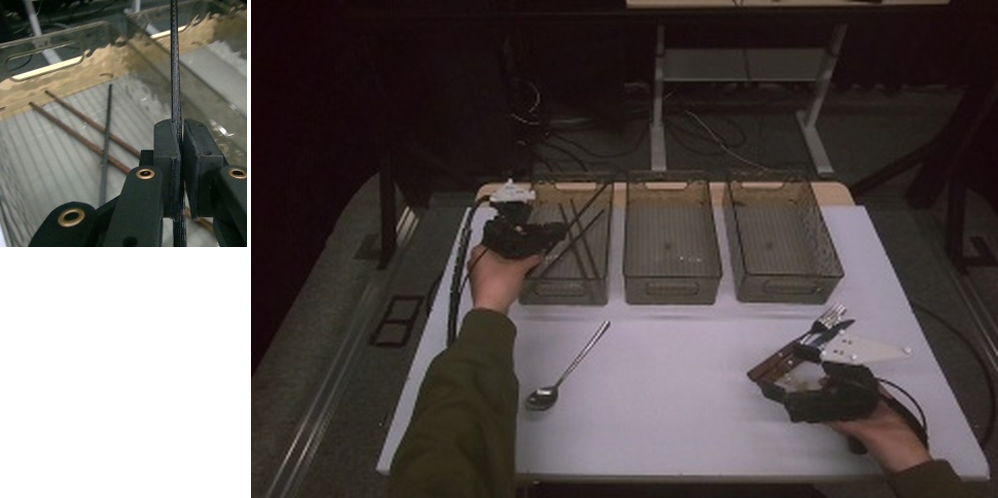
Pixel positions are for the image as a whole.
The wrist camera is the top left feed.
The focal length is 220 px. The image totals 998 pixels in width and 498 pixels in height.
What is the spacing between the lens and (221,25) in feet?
1.068

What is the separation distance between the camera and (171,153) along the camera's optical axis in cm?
8.0

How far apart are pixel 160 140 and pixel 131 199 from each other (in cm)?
3.4

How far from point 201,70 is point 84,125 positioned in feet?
0.638

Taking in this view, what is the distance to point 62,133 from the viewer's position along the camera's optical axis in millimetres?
257

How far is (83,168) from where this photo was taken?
230 millimetres

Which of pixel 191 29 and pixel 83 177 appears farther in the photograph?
pixel 191 29

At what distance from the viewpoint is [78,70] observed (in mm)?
296

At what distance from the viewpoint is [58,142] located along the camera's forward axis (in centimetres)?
25.0

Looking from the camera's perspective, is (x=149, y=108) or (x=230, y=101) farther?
(x=230, y=101)

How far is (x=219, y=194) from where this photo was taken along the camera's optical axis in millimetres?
68

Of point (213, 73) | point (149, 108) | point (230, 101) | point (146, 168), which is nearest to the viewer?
point (146, 168)

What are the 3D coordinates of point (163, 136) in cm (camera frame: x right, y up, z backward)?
(1.7, -0.5, -9.3)

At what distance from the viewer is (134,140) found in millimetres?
249

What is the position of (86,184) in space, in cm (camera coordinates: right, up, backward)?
(-3.5, -5.8, -21.9)

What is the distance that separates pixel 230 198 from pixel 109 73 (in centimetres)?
27.3

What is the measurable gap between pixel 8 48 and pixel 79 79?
86 millimetres
